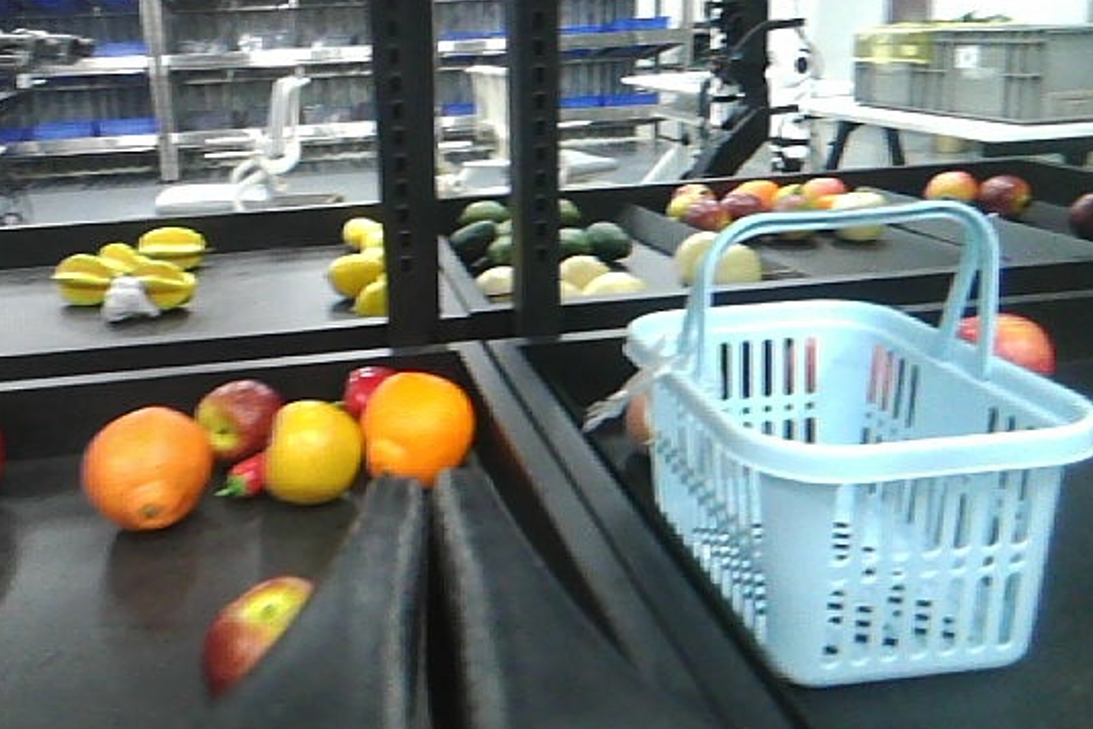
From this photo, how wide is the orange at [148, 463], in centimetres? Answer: 9.3 centimetres.
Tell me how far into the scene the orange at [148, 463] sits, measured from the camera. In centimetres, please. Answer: 75.8 centimetres.
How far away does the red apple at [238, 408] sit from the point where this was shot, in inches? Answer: 34.1 inches.
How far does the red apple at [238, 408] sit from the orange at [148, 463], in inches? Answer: 4.8 inches.
